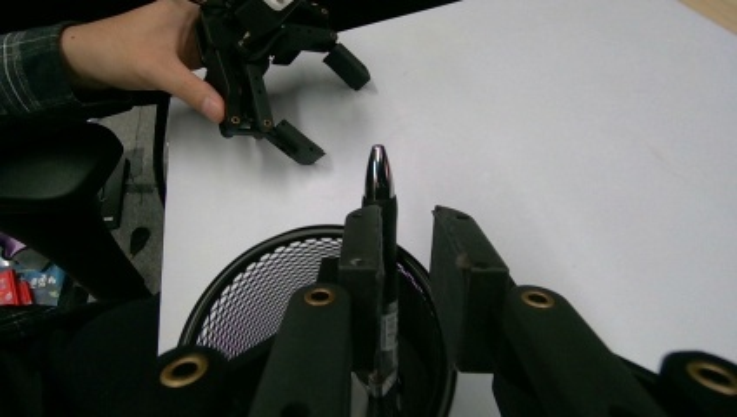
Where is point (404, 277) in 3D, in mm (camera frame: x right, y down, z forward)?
(12, 22, 121)

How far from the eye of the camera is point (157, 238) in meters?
1.090

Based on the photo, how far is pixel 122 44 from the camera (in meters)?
0.257

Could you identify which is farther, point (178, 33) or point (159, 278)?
point (159, 278)

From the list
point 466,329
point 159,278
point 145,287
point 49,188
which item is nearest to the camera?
point 466,329

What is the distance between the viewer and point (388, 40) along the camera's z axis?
0.384m

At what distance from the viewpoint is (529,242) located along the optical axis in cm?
23.8

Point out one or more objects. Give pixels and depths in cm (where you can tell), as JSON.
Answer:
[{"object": "cup", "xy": [261, 278], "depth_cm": 14.6}, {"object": "pen", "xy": [379, 186]}]

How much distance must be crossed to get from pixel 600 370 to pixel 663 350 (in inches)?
7.65

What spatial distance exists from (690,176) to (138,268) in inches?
46.45

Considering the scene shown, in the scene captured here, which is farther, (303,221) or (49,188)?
(49,188)

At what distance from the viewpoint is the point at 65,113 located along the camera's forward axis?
0.282 metres

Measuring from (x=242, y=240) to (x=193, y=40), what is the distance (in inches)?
5.86

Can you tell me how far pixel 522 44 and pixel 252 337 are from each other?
1.145 ft

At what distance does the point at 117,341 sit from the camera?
0.314 m

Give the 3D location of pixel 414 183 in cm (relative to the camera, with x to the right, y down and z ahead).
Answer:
(3.4, -1.8, 27.5)

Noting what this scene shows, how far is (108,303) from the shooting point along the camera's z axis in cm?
42.5

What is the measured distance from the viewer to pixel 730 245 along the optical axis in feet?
0.730
